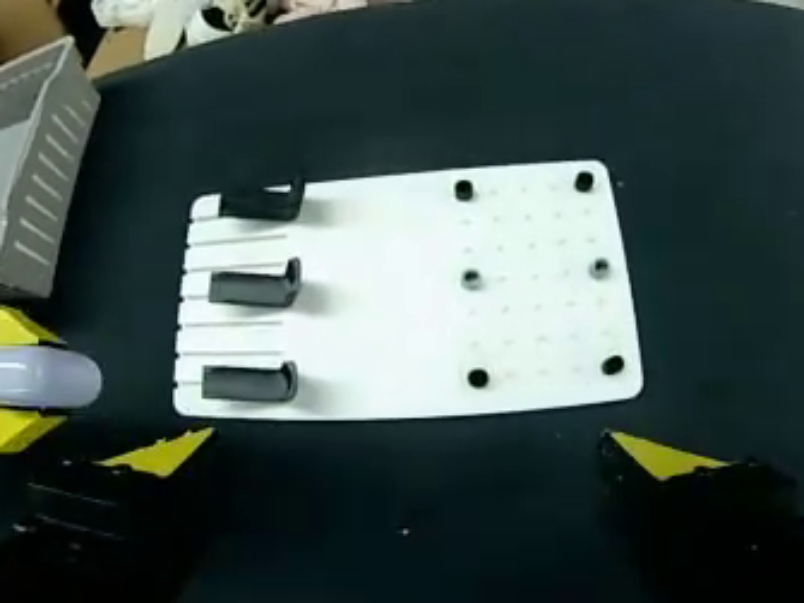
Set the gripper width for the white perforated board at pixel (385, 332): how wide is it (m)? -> 0.157 metres.
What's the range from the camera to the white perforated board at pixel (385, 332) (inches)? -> 12.0 inches.
